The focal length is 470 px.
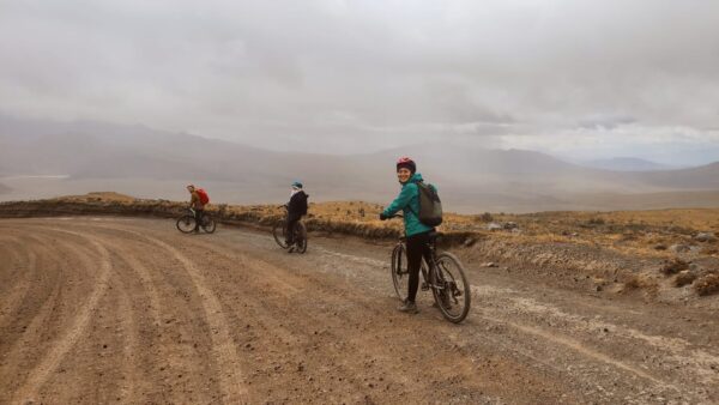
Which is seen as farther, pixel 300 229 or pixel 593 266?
pixel 300 229

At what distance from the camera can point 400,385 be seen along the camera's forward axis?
19.4 feet

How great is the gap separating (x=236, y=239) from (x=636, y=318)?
1562 centimetres

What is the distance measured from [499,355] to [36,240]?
2080 cm

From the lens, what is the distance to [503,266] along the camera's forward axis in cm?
1298

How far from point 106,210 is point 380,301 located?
31326 mm

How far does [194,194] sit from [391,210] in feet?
53.2

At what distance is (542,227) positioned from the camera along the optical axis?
23469 mm

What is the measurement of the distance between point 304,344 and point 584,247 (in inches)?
332

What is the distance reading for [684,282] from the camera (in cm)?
943

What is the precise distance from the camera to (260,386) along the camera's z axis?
19.4 ft

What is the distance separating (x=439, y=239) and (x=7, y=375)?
1250 centimetres

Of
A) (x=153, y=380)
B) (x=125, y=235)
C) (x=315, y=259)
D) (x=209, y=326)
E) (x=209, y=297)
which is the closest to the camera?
(x=153, y=380)

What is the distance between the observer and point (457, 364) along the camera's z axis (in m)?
6.43

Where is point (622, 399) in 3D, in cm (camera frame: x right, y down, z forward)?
(300, 225, 538)

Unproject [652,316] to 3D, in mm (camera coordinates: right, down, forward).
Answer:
(5098, 1991, 8203)

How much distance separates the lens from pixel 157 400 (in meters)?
5.64

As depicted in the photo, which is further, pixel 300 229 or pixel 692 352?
pixel 300 229

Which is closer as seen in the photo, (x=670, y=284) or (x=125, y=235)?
(x=670, y=284)

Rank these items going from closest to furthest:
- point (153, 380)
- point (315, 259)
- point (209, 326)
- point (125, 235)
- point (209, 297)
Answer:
point (153, 380) → point (209, 326) → point (209, 297) → point (315, 259) → point (125, 235)

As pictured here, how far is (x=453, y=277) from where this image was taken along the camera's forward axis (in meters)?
8.31

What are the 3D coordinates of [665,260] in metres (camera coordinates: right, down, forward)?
(6.81, 1.29, 10.48)

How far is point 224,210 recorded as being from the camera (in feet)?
91.6
